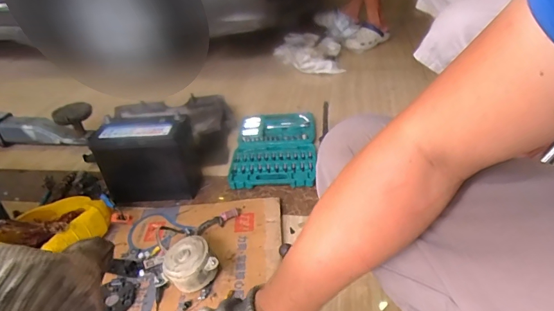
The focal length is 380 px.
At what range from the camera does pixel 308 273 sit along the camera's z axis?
14.16 inches

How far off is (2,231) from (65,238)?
0.151m

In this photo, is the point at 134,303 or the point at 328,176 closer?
the point at 328,176

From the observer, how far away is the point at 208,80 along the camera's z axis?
1.566 meters

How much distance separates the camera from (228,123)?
132.0 centimetres

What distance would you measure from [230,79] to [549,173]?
1432 mm

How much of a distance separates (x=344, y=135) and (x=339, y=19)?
2.284 meters

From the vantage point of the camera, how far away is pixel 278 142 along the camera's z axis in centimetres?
121.3

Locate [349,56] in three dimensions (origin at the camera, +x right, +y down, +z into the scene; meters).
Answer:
(0.402, -0.552, 2.091)

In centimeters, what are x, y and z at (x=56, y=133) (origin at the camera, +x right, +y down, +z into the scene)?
(-72.5, -7.3, 123.5)

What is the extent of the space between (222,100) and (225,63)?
20.68 inches

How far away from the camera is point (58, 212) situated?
2.940 ft

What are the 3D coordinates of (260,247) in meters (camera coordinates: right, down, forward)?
(-0.037, 0.209, 0.857)

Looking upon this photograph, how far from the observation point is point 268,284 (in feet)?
1.272

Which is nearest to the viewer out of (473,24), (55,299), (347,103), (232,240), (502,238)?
(55,299)

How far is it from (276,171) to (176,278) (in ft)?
1.486

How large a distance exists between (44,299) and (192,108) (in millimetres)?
1278

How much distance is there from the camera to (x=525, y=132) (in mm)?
268

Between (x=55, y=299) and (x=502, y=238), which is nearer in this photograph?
(x=55, y=299)

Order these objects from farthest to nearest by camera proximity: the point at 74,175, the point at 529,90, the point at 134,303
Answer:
the point at 74,175 > the point at 134,303 > the point at 529,90

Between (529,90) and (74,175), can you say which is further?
(74,175)

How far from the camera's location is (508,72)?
0.256m

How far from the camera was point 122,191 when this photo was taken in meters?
1.056
